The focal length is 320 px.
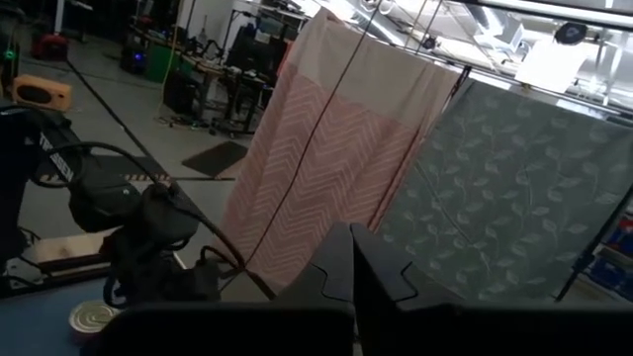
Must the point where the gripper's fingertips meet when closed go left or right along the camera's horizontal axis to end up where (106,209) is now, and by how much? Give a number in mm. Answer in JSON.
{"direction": "left", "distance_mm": 277}

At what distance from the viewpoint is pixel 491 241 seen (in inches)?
63.85

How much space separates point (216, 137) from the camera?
449.4 cm

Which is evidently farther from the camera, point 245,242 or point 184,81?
point 184,81

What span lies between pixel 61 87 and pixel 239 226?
2.776 m

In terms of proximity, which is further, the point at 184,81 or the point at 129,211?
the point at 184,81

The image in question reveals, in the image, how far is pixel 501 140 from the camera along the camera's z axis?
62.28 inches

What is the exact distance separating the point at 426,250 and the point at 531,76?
3589mm

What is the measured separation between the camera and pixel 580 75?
3.913 metres

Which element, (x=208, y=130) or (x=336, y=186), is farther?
(x=208, y=130)

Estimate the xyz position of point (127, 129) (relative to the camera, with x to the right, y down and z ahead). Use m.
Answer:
(-2.204, -0.576, 3.647)

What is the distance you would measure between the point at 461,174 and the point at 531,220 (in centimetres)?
38.3

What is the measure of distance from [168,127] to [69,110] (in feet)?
3.399

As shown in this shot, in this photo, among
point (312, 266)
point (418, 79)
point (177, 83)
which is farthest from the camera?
point (177, 83)

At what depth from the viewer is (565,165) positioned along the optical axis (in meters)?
1.433

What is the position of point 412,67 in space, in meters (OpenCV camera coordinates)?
(0.500, -0.595, 1.705)

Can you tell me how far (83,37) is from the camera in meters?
5.501

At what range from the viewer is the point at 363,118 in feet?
5.938

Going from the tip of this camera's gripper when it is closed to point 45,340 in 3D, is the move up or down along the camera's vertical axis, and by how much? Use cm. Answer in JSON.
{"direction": "down", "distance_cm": 29.2}

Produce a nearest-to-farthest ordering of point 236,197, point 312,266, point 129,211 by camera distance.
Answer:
point 312,266 → point 129,211 → point 236,197

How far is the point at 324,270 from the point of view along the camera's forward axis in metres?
0.069

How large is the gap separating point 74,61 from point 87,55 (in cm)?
52.5

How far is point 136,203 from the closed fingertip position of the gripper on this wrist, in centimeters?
39.6

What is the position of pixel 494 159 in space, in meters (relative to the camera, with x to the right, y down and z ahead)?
(0.880, -0.098, 1.604)

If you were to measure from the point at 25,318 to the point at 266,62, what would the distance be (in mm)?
4514

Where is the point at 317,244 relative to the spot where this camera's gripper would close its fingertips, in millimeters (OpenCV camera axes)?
(-19, 397, 1928)

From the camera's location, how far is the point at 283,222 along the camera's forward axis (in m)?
2.048
